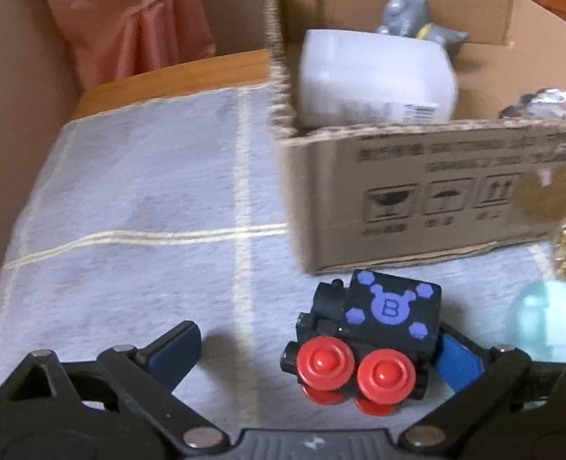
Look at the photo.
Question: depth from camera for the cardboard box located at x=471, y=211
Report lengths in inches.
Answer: Around 5.8 in.

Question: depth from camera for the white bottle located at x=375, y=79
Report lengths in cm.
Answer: 18.3 cm from the camera.

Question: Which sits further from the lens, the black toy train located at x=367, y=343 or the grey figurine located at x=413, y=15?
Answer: The grey figurine is more distant.

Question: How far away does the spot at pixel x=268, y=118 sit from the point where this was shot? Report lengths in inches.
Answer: 10.0 in or so.

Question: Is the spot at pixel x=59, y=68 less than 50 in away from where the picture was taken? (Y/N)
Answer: Y

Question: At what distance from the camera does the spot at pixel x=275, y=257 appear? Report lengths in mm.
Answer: Roughly 182 mm.

